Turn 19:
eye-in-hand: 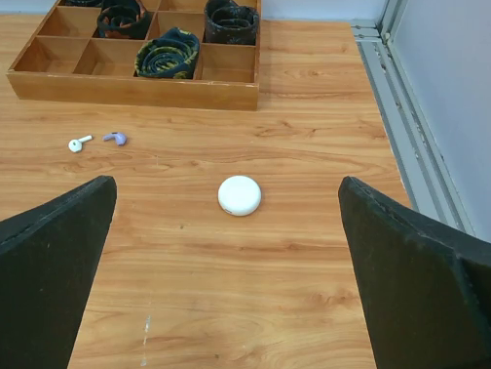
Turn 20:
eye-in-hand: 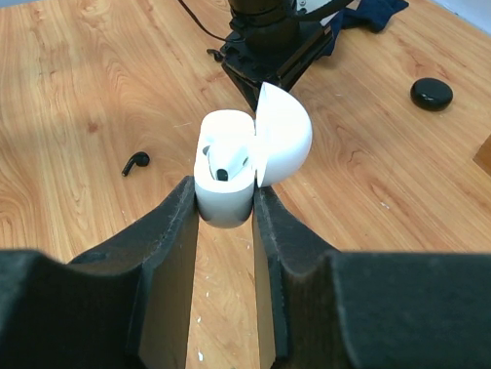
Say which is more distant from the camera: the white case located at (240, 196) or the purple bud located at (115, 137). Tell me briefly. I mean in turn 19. The purple bud.
